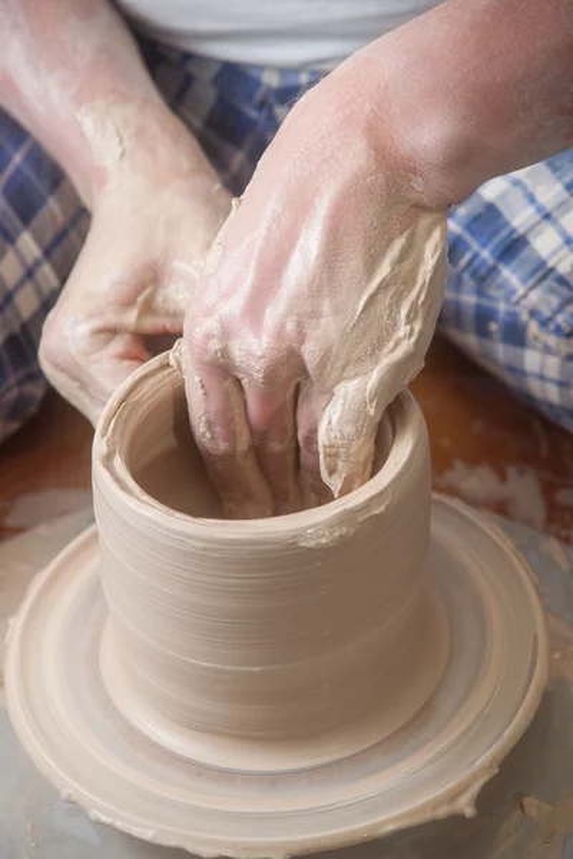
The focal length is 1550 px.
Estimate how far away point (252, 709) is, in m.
0.66
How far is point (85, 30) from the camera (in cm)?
89.8
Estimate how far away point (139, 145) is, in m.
0.85
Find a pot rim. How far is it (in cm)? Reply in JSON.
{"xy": [258, 527], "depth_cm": 61.7}
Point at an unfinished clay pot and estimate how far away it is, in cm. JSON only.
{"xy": [262, 587], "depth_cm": 62.2}
